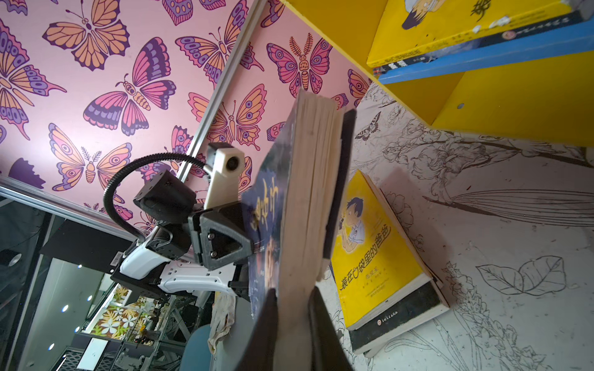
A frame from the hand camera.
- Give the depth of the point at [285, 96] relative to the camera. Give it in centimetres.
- roughly 68.7 cm
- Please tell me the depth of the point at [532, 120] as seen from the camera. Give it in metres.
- roughly 0.244 m
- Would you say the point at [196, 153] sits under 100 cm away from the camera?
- yes
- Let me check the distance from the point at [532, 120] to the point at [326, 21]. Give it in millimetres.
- roughly 275 mm
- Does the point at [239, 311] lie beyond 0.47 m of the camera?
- yes
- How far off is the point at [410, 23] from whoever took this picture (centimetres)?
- roughly 24.7 cm
